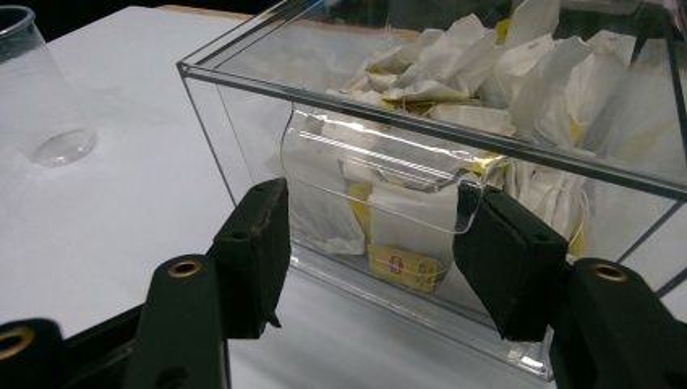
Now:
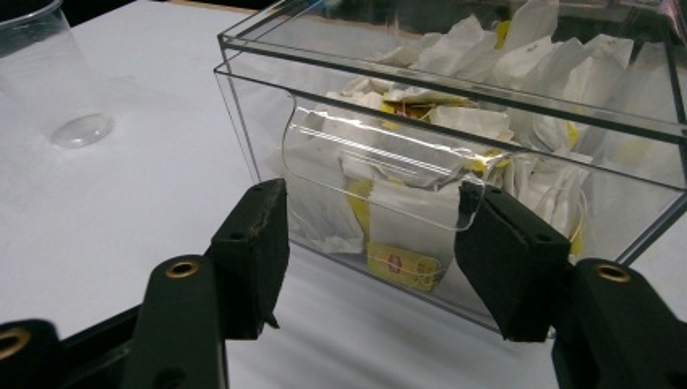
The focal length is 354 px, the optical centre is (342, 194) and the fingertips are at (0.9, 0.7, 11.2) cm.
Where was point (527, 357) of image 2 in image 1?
out of view
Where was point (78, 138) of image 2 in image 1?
[60, 156]
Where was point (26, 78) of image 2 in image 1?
[2, 97]
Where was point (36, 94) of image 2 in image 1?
[13, 113]
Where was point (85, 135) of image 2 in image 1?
[67, 152]
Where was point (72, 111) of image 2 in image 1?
[52, 127]
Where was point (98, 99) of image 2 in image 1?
[80, 114]
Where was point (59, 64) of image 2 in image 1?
[35, 80]
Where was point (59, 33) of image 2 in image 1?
[34, 48]
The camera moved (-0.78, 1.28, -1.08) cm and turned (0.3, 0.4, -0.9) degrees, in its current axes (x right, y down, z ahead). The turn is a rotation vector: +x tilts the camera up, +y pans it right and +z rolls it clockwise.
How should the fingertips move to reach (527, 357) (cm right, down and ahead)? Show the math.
Match in image 1: out of view, so can't triangulate
Depth ≈ 15.3 cm
Right of the camera = (x - centre x) * depth / focal length = (527 - 342) * 15.3 / 354 = 8.0 cm
Down from the camera = (y - centre y) * depth / focal length = (357 - 194) * 15.3 / 354 = 7.0 cm
From the fingertips = (right, down, depth) - fingertips = (8.0, 7.0, 15.3) - (0.9, 0.7, 11.2) = (7.1, 6.3, 4.1) cm
Would the fingertips close on that exact spot? no
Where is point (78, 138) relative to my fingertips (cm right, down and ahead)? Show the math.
Match in image 1: (60, 156)
Lens distortion: small
Corrected for the turn = (60, 156) rotated by (-0.3, -0.4, 0.9) degrees = (57, 153)
Disparity in x = 57 - 78 = -21 px
Pixels from centre = 57 - 342 = -285 px
Depth = (focal length * move right - pixels from centre * move ahead) / disparity = (354 * (-0.78) - (-285) * (-1.08)) / (-21) = (-276.12 - 307.8) / (-21) = -583.92 / (-21) = 27.8 cm
Right of the camera ≈ -21.0 cm
Down from the camera ≈ -4.4 cm
From the fingertips = (right, down, depth) - fingertips = (-21.0, -4.4, 27.8) - (0.9, 0.7, 11.2) = (-21.9, -5.1, 16.6) cm
Would the fingertips close on that exact spot? no
